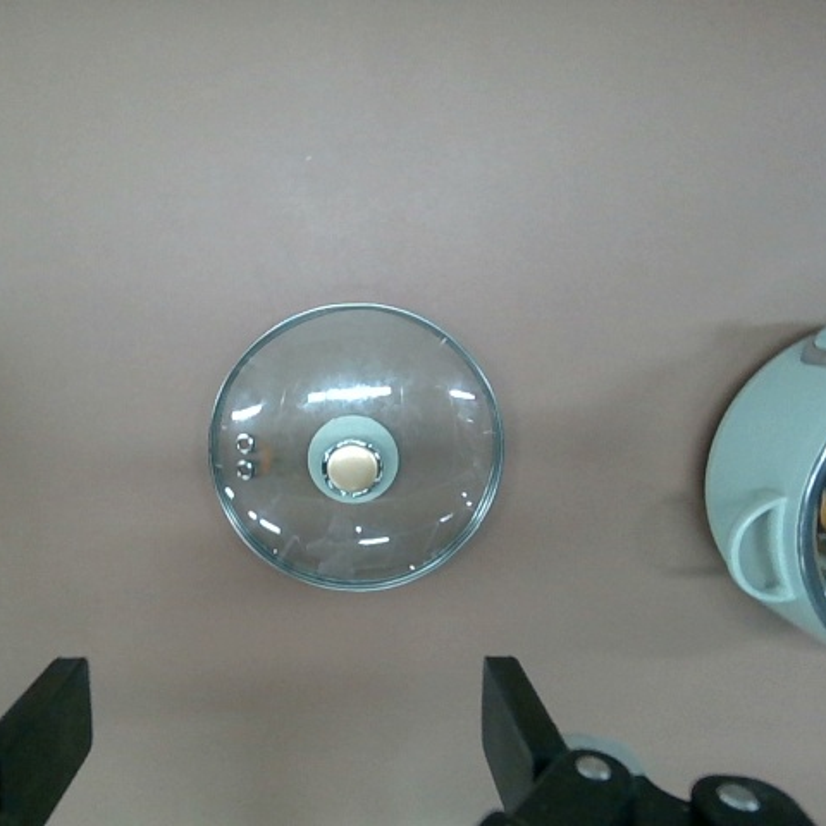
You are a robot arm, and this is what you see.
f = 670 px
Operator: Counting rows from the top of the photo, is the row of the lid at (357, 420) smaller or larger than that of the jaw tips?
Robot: smaller
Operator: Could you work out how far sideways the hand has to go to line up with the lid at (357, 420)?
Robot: right by 0.031 meters
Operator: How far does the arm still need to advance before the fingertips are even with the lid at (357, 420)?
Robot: 0.368 meters
